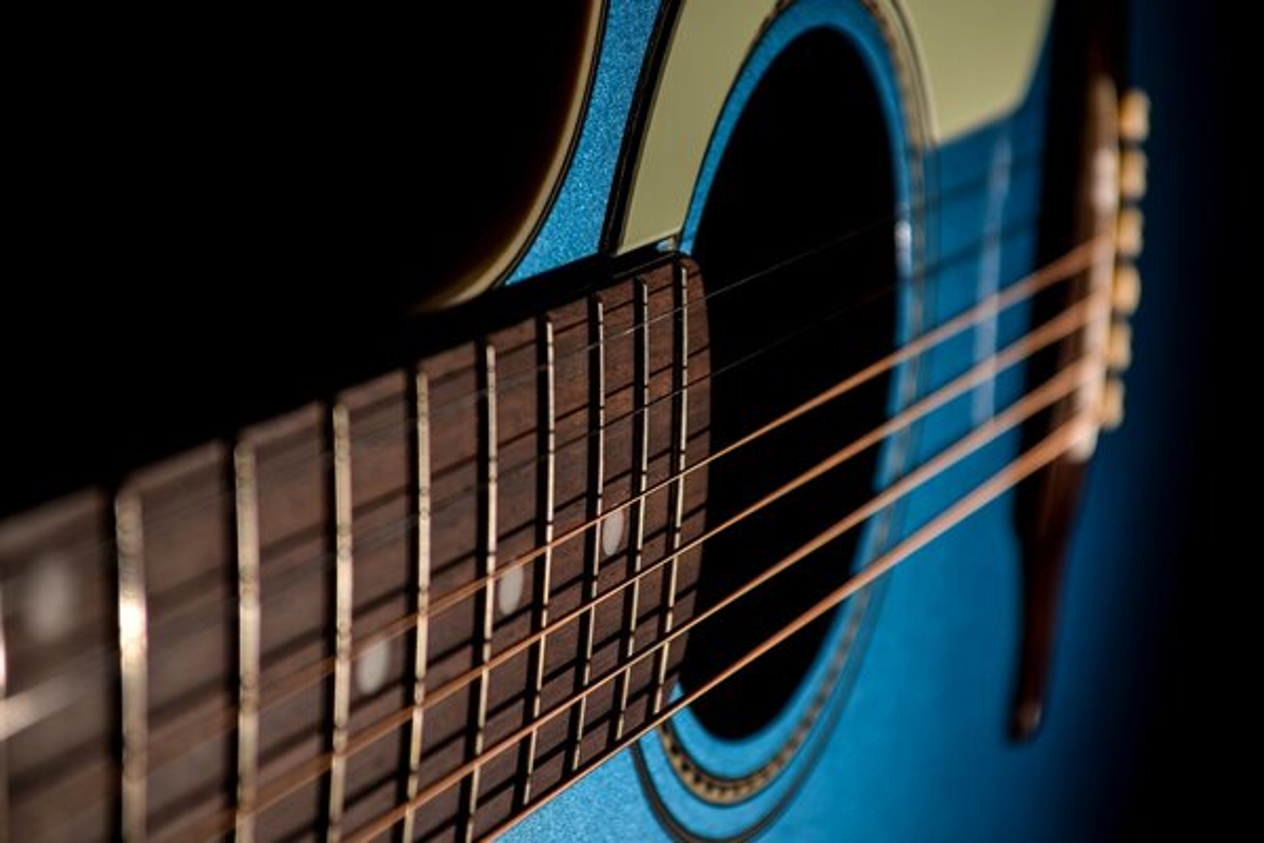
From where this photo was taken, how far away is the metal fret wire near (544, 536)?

238 millimetres

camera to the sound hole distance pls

302 millimetres

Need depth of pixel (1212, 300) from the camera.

431 millimetres

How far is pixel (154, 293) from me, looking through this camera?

224 millimetres

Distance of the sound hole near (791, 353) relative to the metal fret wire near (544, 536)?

76 millimetres

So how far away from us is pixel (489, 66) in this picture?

244 millimetres

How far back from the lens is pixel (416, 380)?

220 millimetres

